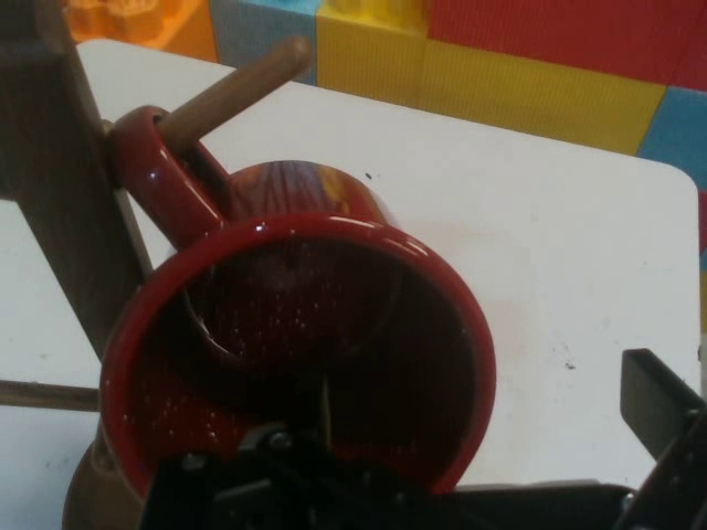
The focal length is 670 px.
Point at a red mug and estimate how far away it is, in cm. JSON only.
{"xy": [411, 387], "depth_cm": 22.1}
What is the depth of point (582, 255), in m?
0.530
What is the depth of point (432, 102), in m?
0.946
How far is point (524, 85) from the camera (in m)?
0.889
